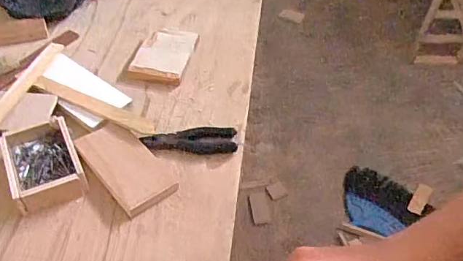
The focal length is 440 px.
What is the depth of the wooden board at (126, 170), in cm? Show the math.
Opposite edges: (98, 128), (158, 202)
Physical span ≈ 13.7 cm
Span in pixels = sqrt((158 - 98)^2 + (202 - 128)^2) = 95 px
Depth = focal length * physical span / span in pixels = 440 * 13.7 / 95 = 63.5 cm
